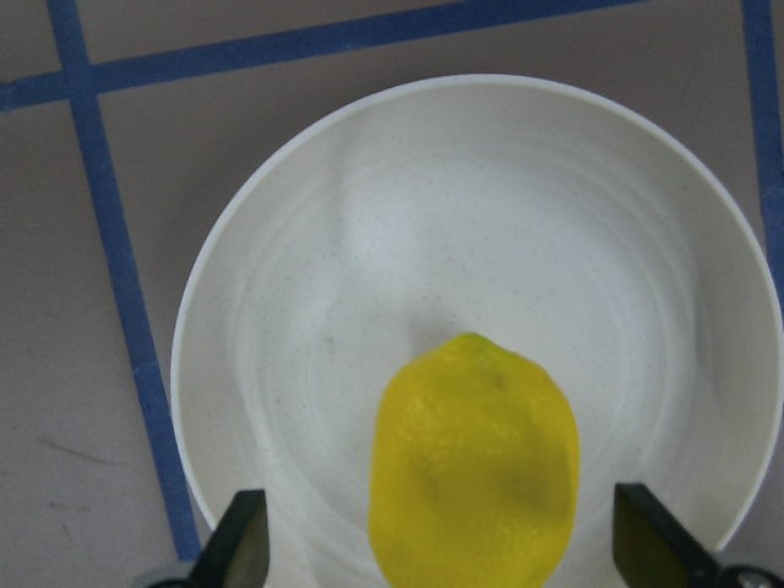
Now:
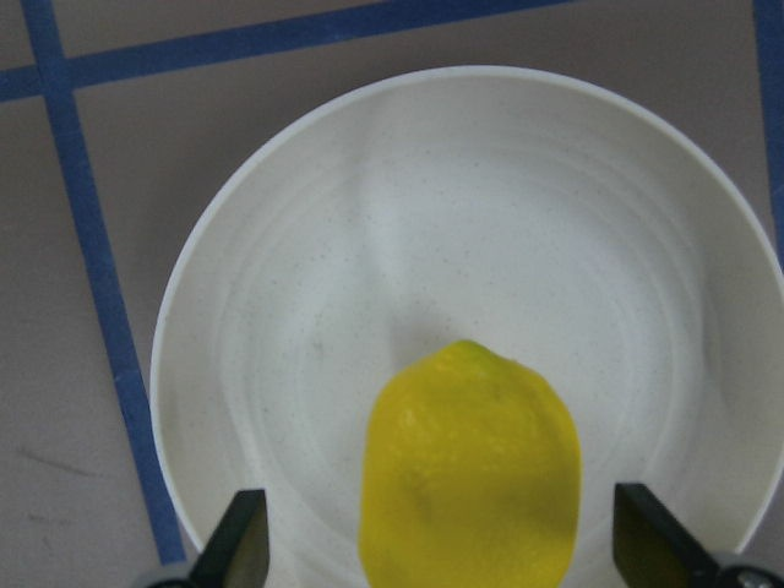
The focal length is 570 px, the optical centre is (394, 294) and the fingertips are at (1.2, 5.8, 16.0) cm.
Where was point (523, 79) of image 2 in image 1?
[524, 86]
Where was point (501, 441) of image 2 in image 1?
[504, 426]
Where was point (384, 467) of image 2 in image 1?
[393, 451]
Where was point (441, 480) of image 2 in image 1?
[448, 463]
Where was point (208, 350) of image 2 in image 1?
[225, 344]
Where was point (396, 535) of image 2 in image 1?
[405, 516]
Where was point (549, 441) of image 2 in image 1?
[549, 426]
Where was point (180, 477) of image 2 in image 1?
[198, 464]
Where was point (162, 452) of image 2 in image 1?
[181, 440]
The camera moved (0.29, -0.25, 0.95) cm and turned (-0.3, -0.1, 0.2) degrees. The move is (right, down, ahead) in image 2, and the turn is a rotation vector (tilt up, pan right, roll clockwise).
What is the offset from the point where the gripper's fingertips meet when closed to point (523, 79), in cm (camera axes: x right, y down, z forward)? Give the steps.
Same point in image 1: (524, 86)
Lens distortion: small
With the camera's turn undone = (524, 86) rotated by (0.3, 0.1, -0.2) degrees = (525, 82)
Parallax in y = 82 - 79 = 3 px, too small to triangulate
Depth by eye ~ 16.4 cm
Right of the camera = (x - centre x) * depth / focal length = (523 - 394) * 16.4 / 570 = 3.7 cm
Down from the camera = (y - centre y) * depth / focal length = (79 - 294) * 16.4 / 570 = -6.2 cm
Offset = (right, down, depth) - fingertips = (3.7, -6.2, 16.4) - (1.2, 5.8, 16.0) = (2.5, -12.0, 0.4) cm
Between the fingers? no
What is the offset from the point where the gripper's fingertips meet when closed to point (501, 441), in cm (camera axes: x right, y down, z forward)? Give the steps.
Same point in image 1: (504, 426)
Lens distortion: small
With the camera's turn undone = (504, 426) rotated by (0.3, 0.1, -0.2) degrees = (505, 423)
Parallax in y = 423 - 441 = -18 px
Pixels from centre = 423 - 294 = 129 px
Depth = (focal length * move down - pixels from centre * move ahead) / parallax = (570 * (-0.25) - 129 * 0.95) / (-18) = (-142.5 - 122.55) / (-18) = -265.05 / (-18) = 14.7 cm
Right of the camera = (x - centre x) * depth / focal length = (501 - 394) * 14.7 / 570 = 2.8 cm
Down from the camera = (y - centre y) * depth / focal length = (441 - 294) * 14.7 / 570 = 3.8 cm
Offset = (right, down, depth) - fingertips = (2.8, 3.8, 14.7) - (1.2, 5.8, 16.0) = (1.6, -2.0, -1.3) cm
Between the fingers? no
